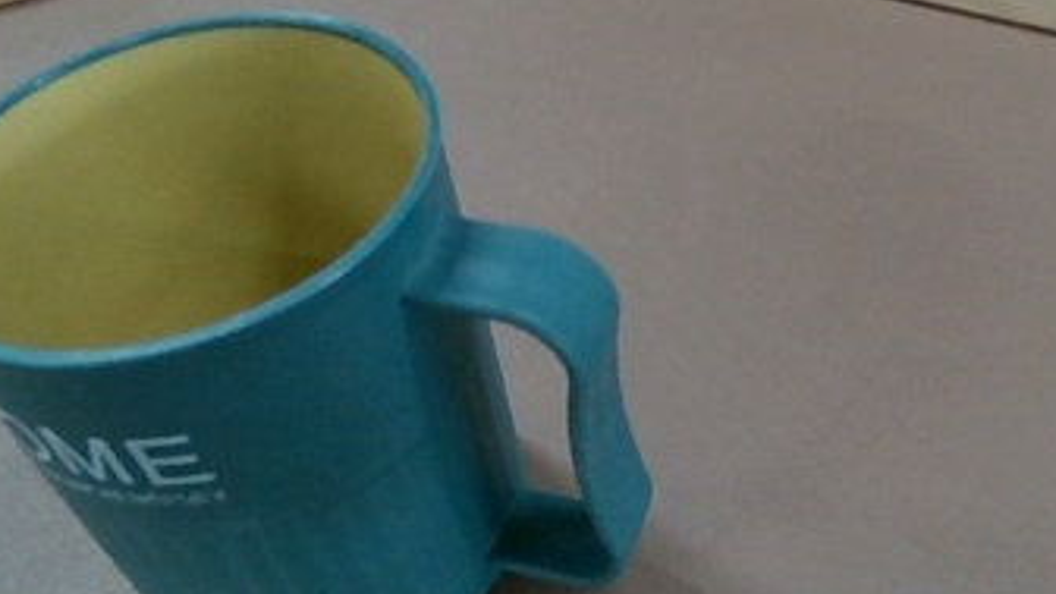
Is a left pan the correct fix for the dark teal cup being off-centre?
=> yes
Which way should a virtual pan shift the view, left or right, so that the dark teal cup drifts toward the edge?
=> right
